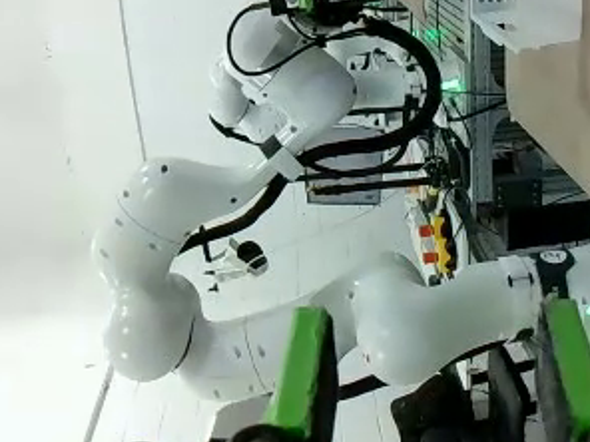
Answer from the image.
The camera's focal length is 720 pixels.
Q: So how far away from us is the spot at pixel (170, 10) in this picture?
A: That's 4.035 m.
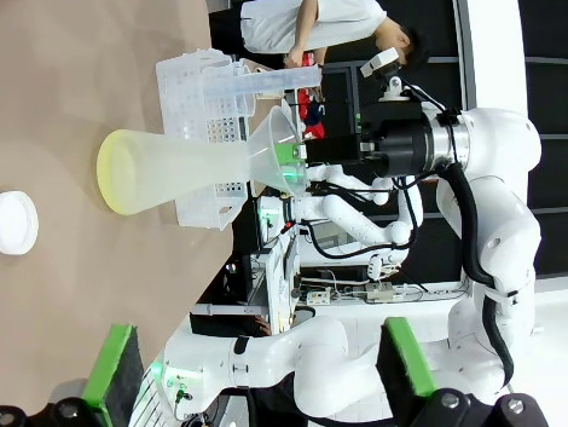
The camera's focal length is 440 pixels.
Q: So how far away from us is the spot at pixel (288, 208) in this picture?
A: That's 2.096 m.
